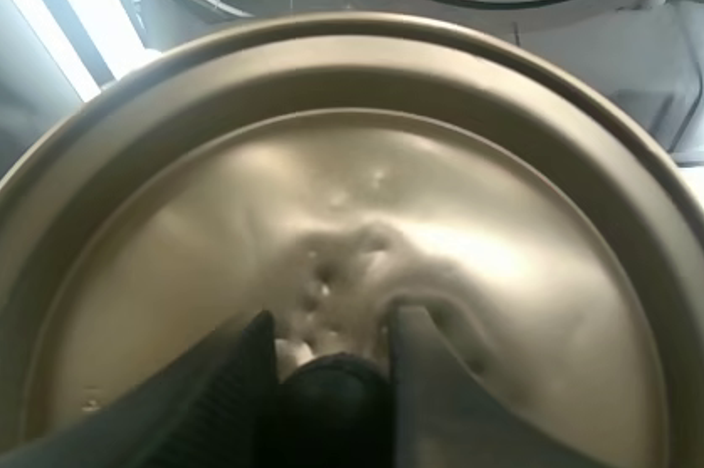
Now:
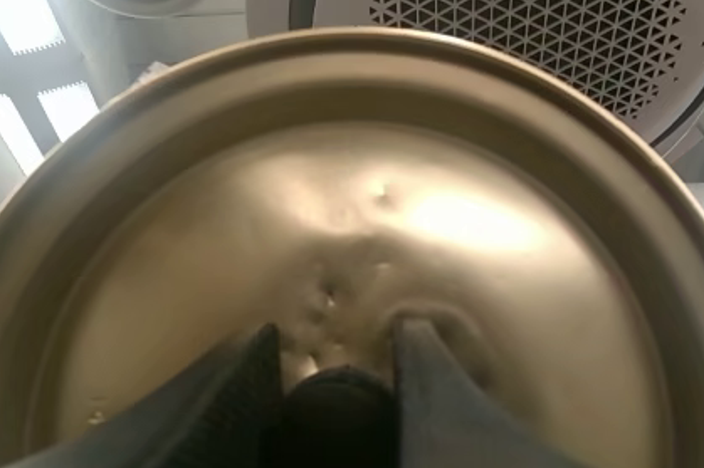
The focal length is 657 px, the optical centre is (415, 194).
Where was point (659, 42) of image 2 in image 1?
out of view
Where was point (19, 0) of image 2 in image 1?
out of view
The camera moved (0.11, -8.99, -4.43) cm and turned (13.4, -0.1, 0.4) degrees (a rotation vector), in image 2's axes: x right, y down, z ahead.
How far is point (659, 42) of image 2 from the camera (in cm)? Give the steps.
Same point in image 1: out of view, so can't triangulate
Depth by eye ≈ 132.4 cm
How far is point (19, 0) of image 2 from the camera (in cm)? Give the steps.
Same point in image 1: out of view, so can't triangulate
Depth by eye ≈ 126.9 cm
